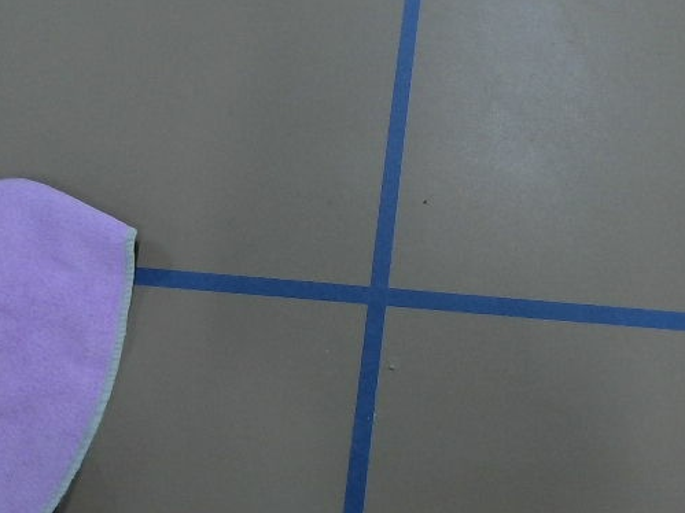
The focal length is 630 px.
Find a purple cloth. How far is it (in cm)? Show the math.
Location: (52, 261)
Edges: (54, 189), (54, 508)
Size in pixels = 508 - 189 = 319 px
Actual size: about 16.5 cm
Depth = focal length * actual size / size in pixels = 630 * 16.5 / 319 = 32.6 cm
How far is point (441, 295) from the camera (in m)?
0.345
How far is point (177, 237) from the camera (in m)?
0.357
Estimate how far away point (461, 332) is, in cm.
33.9
